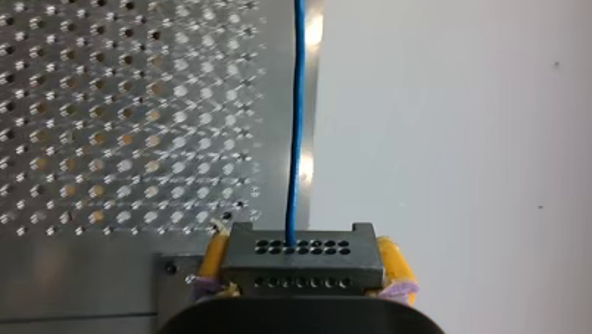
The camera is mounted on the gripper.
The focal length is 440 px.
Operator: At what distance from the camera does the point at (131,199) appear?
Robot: 0.35 m.
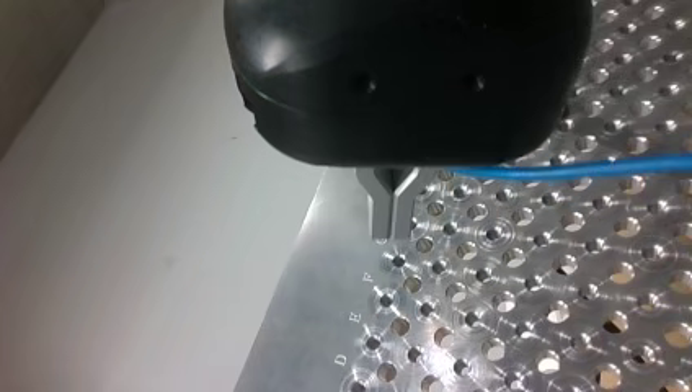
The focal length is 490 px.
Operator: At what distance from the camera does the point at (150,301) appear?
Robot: 1.25 m.
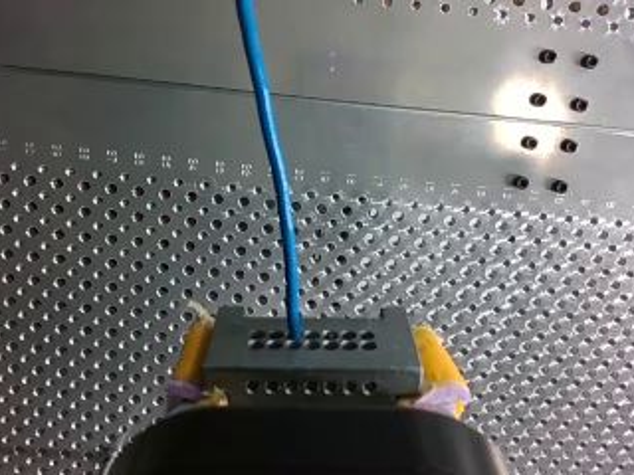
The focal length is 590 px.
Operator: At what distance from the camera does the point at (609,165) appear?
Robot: 0.45 m.
